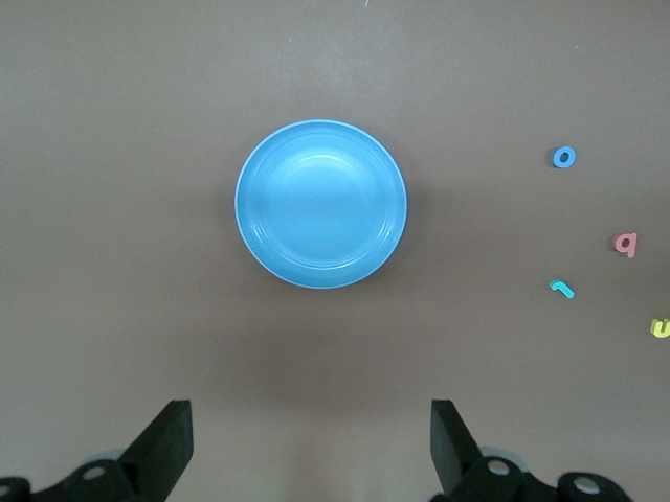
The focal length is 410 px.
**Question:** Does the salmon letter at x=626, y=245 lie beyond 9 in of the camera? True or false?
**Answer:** True.

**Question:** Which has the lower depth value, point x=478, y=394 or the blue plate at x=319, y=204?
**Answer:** blue plate at x=319, y=204

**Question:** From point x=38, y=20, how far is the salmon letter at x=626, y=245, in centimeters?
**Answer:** 72.6

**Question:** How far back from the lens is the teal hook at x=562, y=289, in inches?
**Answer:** 20.4

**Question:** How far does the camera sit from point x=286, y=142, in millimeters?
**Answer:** 461

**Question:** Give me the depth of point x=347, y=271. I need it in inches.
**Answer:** 19.7

